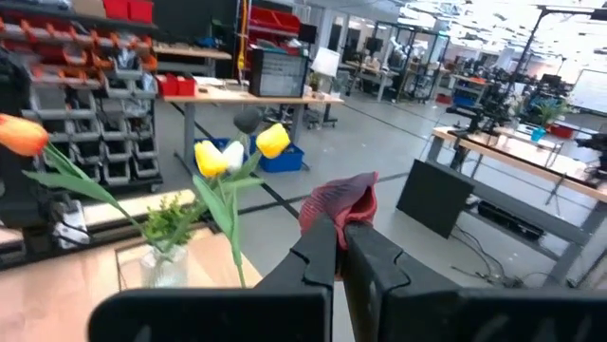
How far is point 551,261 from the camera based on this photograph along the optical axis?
8.220ft

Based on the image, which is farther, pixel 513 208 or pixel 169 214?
pixel 513 208

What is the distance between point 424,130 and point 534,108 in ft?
9.30

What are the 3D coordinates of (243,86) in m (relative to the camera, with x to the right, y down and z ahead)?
(-0.568, -0.793, 2.828)

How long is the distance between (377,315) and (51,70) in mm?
2404

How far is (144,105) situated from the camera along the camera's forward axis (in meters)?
2.14

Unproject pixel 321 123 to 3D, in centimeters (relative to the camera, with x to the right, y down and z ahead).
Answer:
(25.5, -76.6, 481.3)

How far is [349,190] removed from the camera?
0.363 ft

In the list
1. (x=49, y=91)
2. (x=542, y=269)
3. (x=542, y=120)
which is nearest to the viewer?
(x=49, y=91)

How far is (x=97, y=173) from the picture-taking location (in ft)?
7.01

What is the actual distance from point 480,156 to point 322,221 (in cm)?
337.3

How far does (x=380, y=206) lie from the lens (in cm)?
291.0

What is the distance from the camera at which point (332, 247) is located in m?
0.08

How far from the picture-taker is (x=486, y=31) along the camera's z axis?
4.70 meters

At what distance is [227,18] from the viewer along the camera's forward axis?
4.76m

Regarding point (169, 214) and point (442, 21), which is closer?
point (169, 214)

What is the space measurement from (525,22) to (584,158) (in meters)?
3.18

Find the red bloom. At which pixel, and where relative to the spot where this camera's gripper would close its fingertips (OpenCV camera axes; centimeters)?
(340, 200), offset (0.2, -0.9, -0.1)
